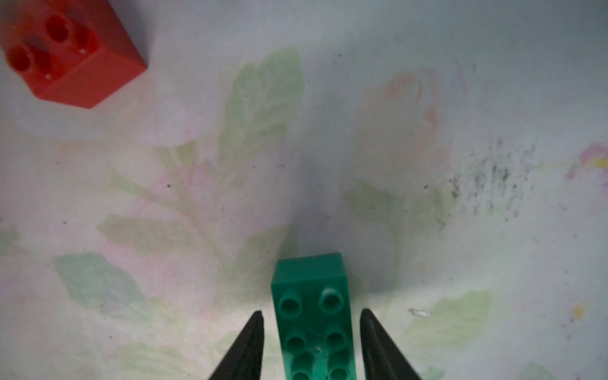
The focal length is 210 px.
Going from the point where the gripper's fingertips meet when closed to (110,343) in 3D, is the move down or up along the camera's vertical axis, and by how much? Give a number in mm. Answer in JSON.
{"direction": "down", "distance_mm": 25}

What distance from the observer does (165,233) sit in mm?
106

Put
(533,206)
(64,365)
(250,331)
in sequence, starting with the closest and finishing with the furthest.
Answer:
(250,331) < (533,206) < (64,365)

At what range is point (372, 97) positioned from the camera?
0.09 m

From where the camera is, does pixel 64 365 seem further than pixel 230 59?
Yes

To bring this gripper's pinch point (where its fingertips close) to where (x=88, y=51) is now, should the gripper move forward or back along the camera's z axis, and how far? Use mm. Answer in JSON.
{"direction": "back", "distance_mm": 22}

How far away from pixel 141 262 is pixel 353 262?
10.8cm

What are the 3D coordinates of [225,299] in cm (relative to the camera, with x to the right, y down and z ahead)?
(-4.3, 5.0, 11.2)

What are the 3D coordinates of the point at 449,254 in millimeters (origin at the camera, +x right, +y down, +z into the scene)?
(70, 26, 106)

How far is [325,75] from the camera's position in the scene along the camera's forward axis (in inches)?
3.60

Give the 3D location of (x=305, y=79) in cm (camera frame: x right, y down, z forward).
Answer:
(-0.1, -4.7, 9.2)

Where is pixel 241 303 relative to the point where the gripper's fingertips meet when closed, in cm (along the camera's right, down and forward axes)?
(-3.5, 0.2, 1.7)

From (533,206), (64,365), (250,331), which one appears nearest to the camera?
(250,331)

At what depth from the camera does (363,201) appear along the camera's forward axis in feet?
0.33

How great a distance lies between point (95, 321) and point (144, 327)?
0.03 meters

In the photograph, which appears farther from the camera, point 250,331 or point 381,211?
point 381,211

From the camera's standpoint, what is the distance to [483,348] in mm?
116

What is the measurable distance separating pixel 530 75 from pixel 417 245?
83 mm

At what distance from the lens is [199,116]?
9.5 cm

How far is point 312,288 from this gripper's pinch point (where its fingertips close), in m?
0.02

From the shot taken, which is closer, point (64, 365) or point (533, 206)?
point (533, 206)

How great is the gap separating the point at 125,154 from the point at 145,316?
80 millimetres

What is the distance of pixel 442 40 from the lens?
3.48 inches

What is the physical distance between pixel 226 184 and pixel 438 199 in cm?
10.0

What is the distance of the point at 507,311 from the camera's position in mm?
112

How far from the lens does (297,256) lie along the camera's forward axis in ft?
0.35
